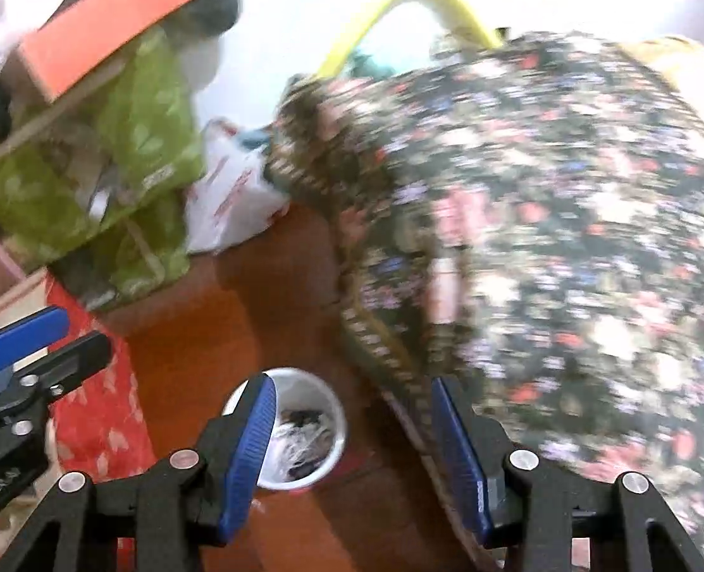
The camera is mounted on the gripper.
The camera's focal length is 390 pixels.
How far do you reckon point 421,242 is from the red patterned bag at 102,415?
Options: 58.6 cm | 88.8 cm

58.6 cm

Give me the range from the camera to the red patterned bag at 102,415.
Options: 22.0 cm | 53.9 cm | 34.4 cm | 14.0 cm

53.9 cm

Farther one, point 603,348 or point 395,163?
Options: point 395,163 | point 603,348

point 395,163

